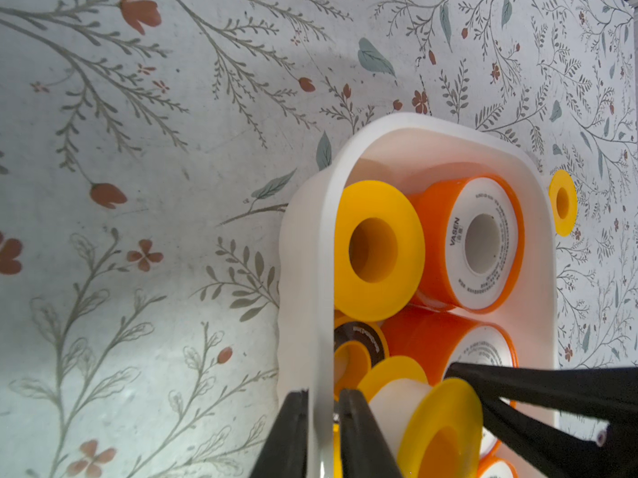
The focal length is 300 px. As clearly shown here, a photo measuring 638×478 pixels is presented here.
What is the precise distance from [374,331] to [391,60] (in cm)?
16.2

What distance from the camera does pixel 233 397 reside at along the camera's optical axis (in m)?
0.150

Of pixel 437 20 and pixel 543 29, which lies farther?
pixel 543 29

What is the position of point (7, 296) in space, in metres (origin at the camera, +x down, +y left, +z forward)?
(0.019, 0.109, 0.112)

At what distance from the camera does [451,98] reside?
0.229 metres

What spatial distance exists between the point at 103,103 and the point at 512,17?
339 mm

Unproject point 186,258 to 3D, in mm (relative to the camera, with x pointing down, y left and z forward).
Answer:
(8, 60, 140)

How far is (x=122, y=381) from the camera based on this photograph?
0.129 meters

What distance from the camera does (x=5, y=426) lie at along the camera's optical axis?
4.42 inches

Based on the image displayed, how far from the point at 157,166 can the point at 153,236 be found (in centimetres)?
2.8

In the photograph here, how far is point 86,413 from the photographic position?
123mm

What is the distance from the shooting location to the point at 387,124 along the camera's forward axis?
4.48 inches

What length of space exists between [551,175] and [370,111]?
251mm

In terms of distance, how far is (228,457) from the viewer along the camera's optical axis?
0.149 metres

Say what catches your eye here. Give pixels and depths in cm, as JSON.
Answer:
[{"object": "small yellow spool", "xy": [441, 436], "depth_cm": 10.8}]

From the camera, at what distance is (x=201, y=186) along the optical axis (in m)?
0.144

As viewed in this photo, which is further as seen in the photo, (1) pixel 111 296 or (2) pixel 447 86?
(2) pixel 447 86
